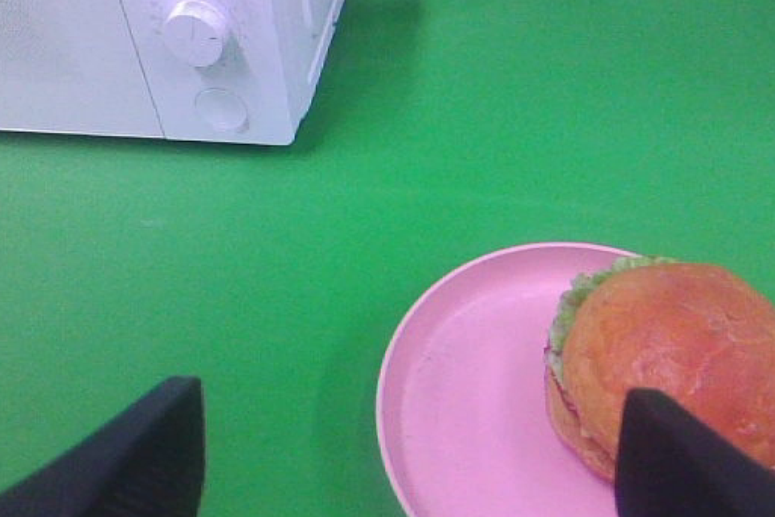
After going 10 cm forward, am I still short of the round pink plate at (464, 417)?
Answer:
yes
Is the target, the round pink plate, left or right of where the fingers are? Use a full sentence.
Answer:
The round pink plate lies to the gripper's right.
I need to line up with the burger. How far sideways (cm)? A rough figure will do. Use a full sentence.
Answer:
Measured sideways from the fingers, the position of the burger is 11 cm to the right.
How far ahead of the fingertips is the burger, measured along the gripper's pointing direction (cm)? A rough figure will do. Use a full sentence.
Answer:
The fingertips would draw level with the burger after a forward move of 17 cm.
